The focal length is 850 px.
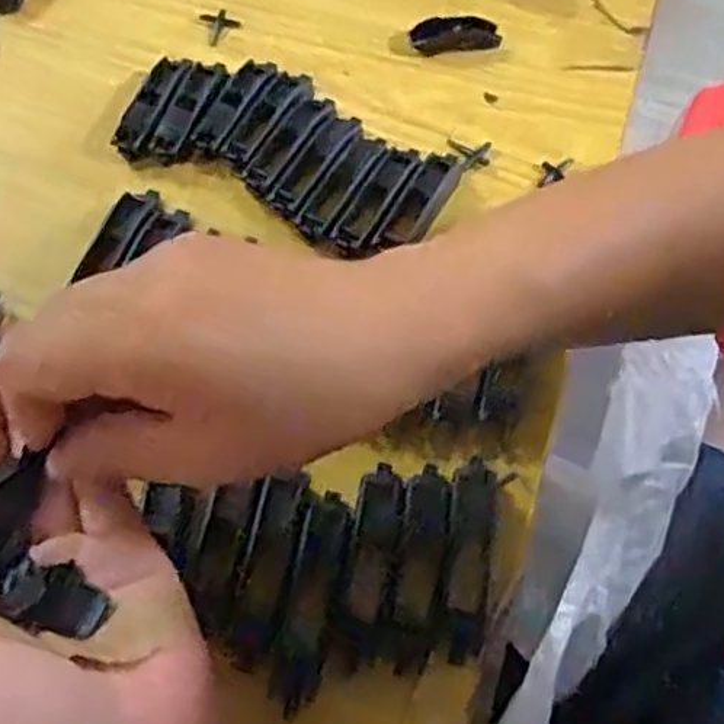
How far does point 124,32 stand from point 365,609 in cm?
33.9

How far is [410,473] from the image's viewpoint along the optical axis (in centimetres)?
34.8

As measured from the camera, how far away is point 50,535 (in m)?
0.26

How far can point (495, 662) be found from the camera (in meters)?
0.32

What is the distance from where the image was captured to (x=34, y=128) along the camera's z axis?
1.420ft

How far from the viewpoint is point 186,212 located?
1.316 ft

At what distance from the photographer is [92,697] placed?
0.753ft

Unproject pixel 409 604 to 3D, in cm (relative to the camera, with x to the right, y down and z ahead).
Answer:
(1.8, 8.8, 33.1)

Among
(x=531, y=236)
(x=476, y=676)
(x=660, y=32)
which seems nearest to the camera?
(x=531, y=236)

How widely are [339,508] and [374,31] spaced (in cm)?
27.9

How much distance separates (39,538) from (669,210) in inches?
9.13

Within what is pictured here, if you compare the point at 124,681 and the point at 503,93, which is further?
the point at 503,93

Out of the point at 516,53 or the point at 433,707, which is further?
the point at 516,53

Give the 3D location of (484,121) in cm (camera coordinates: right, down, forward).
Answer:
(6.6, -12.9, 44.3)

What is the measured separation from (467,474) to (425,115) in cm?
19.8

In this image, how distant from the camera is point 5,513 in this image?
0.874 ft

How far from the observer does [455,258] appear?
27.4cm

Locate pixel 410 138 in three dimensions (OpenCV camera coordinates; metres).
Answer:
(0.026, -0.116, 0.432)

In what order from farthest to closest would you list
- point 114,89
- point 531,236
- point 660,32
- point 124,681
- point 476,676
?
1. point 660,32
2. point 114,89
3. point 476,676
4. point 531,236
5. point 124,681

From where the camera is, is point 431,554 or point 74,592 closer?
point 74,592

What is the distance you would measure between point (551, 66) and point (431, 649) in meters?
0.31

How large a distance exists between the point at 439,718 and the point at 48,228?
271 millimetres

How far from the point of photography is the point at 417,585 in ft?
1.10
